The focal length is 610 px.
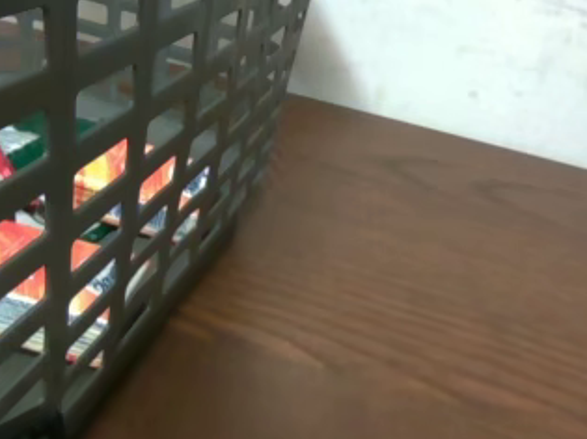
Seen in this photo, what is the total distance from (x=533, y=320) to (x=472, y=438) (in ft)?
0.36

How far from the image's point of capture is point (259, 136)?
0.36 meters

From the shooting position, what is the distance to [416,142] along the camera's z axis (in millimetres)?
560

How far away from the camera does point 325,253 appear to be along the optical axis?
39.8cm

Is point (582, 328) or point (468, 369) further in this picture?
point (582, 328)

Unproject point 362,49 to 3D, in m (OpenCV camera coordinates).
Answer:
(0.065, -0.159, 0.563)

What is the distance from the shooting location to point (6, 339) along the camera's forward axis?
0.17 m

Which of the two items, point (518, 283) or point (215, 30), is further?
point (518, 283)

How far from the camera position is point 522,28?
0.52 meters

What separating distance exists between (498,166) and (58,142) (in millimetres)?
466

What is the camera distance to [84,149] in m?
0.17

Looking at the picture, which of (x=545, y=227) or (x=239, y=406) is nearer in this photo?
(x=239, y=406)

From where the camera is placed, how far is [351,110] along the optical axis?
0.60 meters

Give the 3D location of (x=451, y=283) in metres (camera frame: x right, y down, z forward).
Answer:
(0.105, 0.043, 0.392)

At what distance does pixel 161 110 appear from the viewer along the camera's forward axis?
0.667 feet

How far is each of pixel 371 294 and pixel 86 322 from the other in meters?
0.19

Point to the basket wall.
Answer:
(125, 134)

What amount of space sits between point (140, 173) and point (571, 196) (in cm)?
43.1
